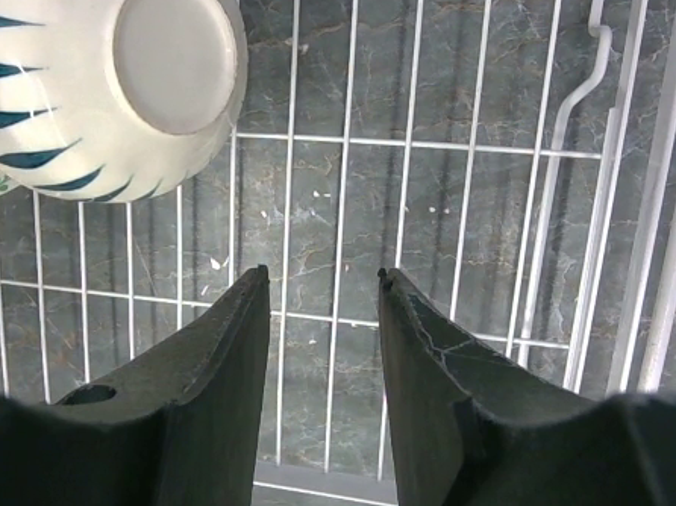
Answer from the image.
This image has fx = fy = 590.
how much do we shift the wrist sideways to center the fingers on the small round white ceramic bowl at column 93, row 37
Left by 6.9 centimetres
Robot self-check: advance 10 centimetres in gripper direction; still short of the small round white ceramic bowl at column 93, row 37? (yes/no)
No
